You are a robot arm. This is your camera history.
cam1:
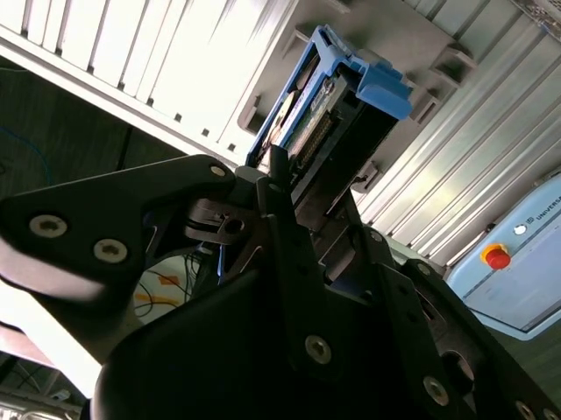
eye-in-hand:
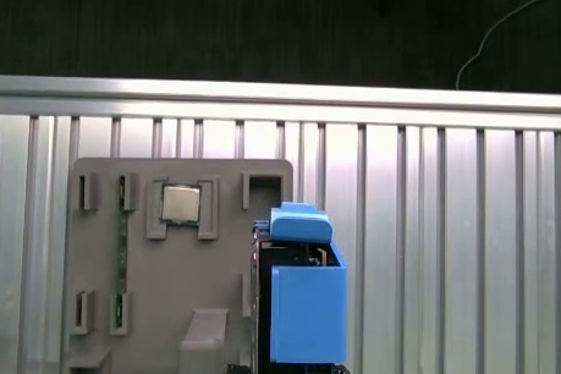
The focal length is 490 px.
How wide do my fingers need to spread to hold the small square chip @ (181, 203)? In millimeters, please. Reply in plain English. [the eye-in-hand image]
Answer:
Maybe 33 mm.
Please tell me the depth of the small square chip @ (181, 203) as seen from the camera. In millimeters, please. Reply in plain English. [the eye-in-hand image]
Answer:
Close to 441 mm.
